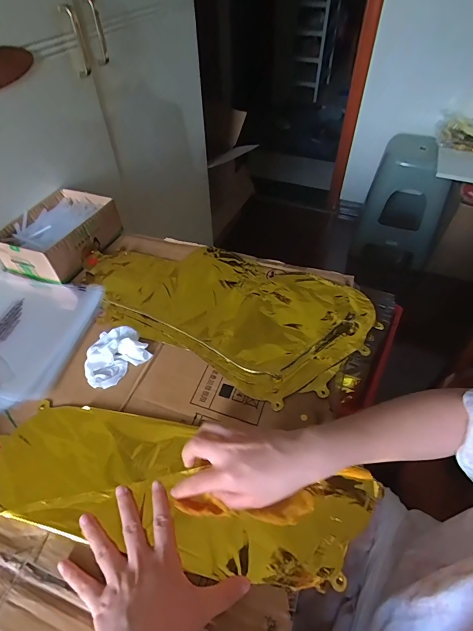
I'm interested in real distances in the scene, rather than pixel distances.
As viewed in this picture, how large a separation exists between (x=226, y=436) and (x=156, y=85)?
1.153m

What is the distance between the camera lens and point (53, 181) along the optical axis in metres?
0.691

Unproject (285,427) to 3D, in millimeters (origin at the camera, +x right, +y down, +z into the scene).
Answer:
(60, 137, 421)

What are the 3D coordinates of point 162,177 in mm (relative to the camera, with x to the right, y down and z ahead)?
(-278, -517, 1292)

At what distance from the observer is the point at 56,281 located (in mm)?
582

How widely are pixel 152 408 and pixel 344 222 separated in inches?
78.59

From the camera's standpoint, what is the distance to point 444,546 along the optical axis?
359 mm

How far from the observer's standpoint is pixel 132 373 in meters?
0.469

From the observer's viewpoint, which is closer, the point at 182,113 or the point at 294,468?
the point at 294,468

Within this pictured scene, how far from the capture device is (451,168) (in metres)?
1.630

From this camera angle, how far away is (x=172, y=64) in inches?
40.51

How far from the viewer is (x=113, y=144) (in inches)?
31.52

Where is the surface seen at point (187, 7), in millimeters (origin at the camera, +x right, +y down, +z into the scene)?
(-132, -829, 925)

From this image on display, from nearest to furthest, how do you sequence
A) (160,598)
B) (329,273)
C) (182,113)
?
(160,598)
(329,273)
(182,113)

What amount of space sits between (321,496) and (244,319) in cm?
26.0

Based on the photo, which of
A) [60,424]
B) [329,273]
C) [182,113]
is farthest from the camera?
[182,113]

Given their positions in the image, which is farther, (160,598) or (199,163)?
(199,163)

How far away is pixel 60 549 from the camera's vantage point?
1.104 ft

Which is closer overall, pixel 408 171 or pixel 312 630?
pixel 312 630

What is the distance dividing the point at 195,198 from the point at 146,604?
1.288m

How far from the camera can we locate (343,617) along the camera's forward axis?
42.9 cm

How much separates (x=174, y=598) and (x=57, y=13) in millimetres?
847

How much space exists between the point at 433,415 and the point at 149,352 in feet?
1.166
